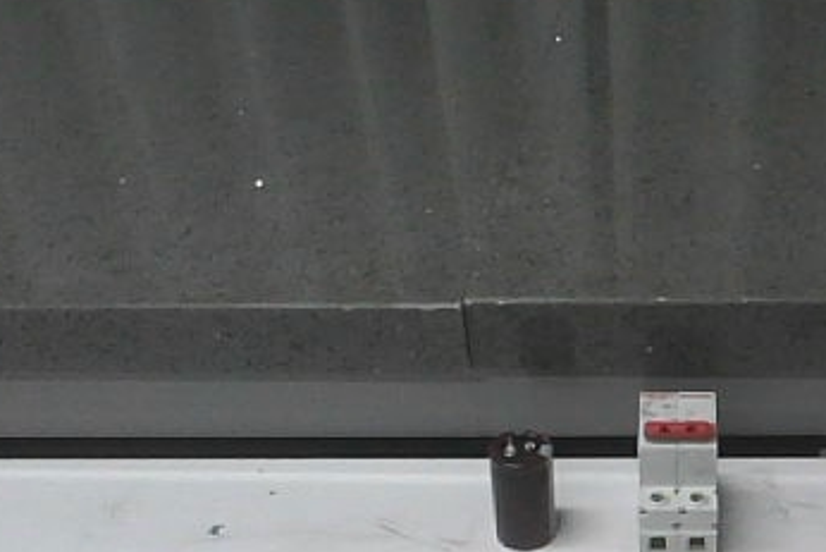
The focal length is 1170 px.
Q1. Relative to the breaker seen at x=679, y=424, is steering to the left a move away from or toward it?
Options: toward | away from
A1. away from

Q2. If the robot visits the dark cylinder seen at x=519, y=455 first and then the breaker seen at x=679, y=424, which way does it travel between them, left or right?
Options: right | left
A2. right

